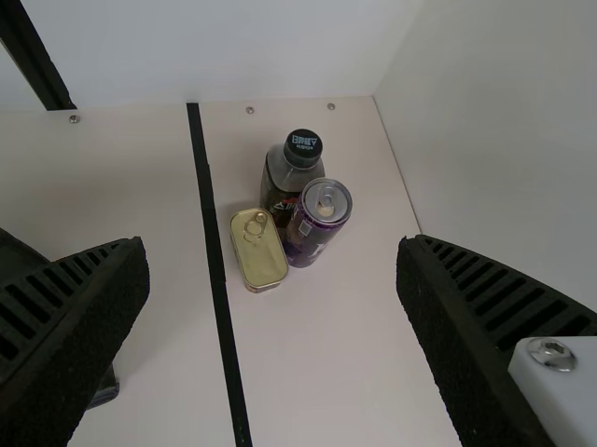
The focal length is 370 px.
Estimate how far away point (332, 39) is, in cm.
52.3
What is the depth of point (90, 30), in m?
0.430
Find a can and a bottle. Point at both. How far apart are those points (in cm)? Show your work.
Can: pixel (324, 205), depth ≈ 37.9 cm
Bottle: pixel (293, 163), depth ≈ 39.3 cm
Gap across the image ≈ 5.6 cm
Depth gap = 39.3 - 37.9 = 1.4 cm
Distance = √(gap across the image² + depth gap²) = √(5.6² + 1.4²) = 5.8 cm
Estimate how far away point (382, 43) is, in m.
0.549
